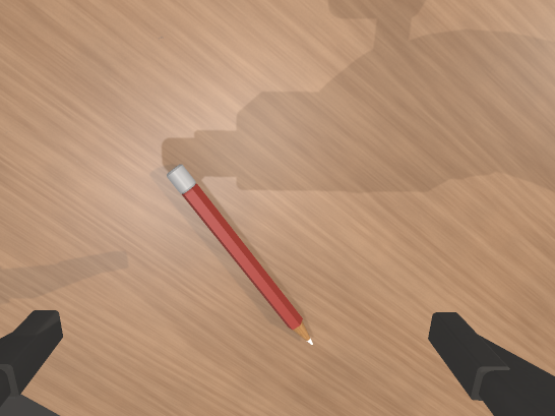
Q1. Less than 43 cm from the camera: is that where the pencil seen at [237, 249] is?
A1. yes

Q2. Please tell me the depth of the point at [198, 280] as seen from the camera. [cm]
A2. It's roughly 20.9 cm from the lens.

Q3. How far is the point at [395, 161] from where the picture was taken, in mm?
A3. Approximately 197 mm.

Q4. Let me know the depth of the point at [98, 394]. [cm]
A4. Roughly 22.7 cm from the viewpoint.

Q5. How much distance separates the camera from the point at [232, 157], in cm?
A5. That's 19.0 cm.

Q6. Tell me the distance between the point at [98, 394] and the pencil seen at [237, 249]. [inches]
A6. My estimate is 5.5 in.

